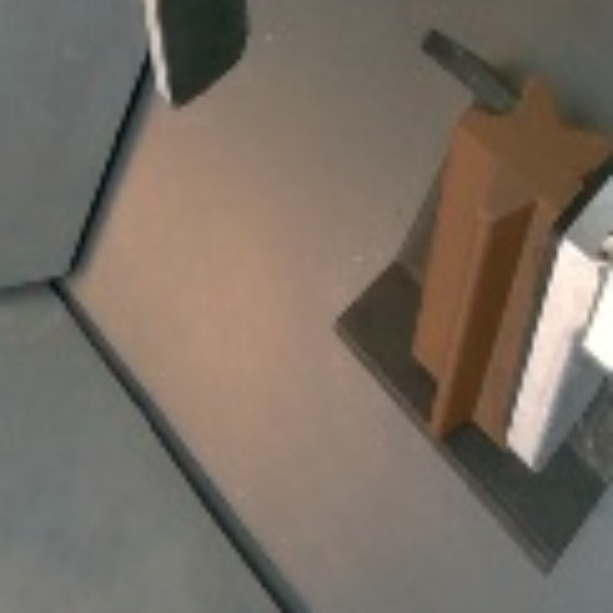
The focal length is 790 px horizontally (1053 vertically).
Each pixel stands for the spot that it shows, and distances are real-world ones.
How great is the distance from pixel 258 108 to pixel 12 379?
192mm

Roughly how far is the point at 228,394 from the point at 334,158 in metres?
0.113

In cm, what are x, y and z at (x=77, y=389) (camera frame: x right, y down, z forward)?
(-13.4, 3.7, 45.9)

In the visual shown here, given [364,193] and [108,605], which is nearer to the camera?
[364,193]

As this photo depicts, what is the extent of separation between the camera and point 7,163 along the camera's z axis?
1.482 feet

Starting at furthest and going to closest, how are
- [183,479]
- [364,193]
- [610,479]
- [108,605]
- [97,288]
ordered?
[97,288]
[183,479]
[108,605]
[364,193]
[610,479]

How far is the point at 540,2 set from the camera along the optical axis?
0.335 m

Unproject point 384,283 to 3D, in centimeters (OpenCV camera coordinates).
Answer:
(3.6, -0.7, 35.9)

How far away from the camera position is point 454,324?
27.4cm

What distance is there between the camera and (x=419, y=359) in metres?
0.330

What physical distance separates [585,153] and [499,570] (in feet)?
0.532

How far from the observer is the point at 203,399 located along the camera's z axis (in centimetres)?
43.6

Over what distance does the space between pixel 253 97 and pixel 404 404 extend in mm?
153

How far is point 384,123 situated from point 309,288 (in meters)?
0.073

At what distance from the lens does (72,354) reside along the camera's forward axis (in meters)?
0.469

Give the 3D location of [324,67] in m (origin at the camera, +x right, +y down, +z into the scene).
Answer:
(0.009, -0.087, 0.390)

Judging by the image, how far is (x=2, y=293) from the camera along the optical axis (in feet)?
1.605

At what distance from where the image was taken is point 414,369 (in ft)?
1.113

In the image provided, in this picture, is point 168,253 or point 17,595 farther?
point 168,253

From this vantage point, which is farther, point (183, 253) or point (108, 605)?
point (183, 253)

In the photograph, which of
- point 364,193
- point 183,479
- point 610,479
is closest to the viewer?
point 610,479

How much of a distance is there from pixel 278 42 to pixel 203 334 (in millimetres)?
124

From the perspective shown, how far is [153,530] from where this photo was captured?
42.3cm
